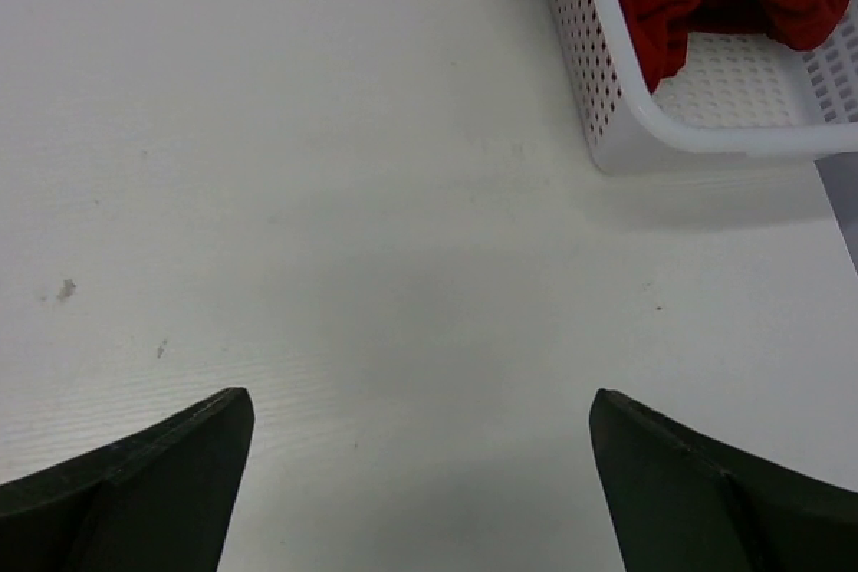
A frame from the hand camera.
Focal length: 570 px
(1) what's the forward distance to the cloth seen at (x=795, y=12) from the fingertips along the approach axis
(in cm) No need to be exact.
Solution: Roughly 33 cm.
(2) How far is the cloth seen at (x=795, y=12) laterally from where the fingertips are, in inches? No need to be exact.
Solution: About 10 in right.
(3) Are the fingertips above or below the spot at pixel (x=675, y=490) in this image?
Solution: The fingertips appear above the spot at pixel (x=675, y=490) in the image.
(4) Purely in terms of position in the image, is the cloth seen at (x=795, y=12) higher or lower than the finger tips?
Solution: The cloth seen at (x=795, y=12) is higher in the image.
